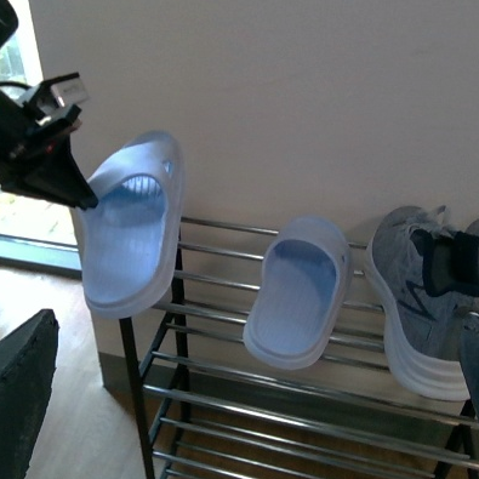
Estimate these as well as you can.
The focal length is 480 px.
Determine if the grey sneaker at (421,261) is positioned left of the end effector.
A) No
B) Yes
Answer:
A
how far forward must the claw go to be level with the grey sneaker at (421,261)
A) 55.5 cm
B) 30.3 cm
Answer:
B
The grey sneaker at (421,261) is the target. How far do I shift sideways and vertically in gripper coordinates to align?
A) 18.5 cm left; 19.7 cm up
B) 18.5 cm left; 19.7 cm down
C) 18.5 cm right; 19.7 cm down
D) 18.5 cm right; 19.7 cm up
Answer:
C
